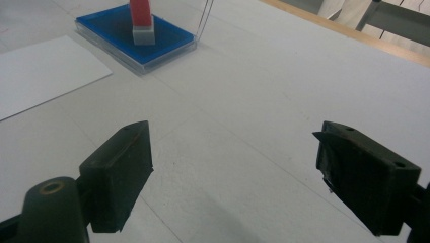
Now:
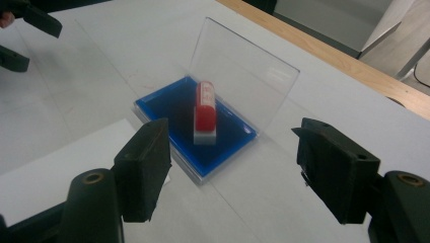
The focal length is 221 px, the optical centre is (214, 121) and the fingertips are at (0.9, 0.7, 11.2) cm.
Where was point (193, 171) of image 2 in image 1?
[133, 61]
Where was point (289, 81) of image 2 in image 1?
out of view
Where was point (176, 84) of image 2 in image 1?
[119, 9]
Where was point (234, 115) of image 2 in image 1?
[174, 26]
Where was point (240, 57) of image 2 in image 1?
out of view
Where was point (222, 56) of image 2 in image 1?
out of view
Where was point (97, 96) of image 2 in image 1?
[37, 22]
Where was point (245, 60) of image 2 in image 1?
out of view
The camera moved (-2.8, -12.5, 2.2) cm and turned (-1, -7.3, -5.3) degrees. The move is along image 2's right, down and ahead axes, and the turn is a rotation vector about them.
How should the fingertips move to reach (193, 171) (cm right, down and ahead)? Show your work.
In image 1: (133, 61)
Lens distortion: small
With the camera's turn undone = (133, 61) rotated by (1, 7.3, 5.3) degrees = (169, 53)
Shift in y = 53 − 171 = -118 px
Pixels from centre = 53 − 121 = -68 px
Depth = (focal length × move down − pixels from centre × move ahead) / shift = (221 × (-12.5) − (-68) × 2.2) / (-118) = (-2762.5 − (-149.6)) / (-118) = -2612.9 / (-118) = 22.1 cm
Right of the camera = (x − centre x) × depth / focal length = (193 − 214) × 22.1 / 221 = -2.1 cm
Down from the camera = (y − centre y) × depth / focal length = (171 − 121) × 22.1 / 221 = 5.0 cm
Offset = (right, down, depth) − fingertips = (-2.1, 5.0, 22.1) − (0.9, 0.7, 11.2) = (-3.0, 4.3, 10.9) cm
Between the fingers? no
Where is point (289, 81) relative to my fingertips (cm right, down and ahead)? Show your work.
In image 1: out of view, so can't triangulate
Estimated depth ≈ 22.4 cm
Right of the camera = (x − centre x) × depth / focal length = (289 − 214) × 22.4 / 221 = 7.6 cm
Down from the camera = (y − centre y) × depth / focal length = (81 − 121) × 22.4 / 221 = -4.1 cm
Offset = (right, down, depth) − fingertips = (7.6, -4.1, 22.4) − (0.9, 0.7, 11.2) = (6.7, -4.8, 11.2) cm
Between the fingers? no
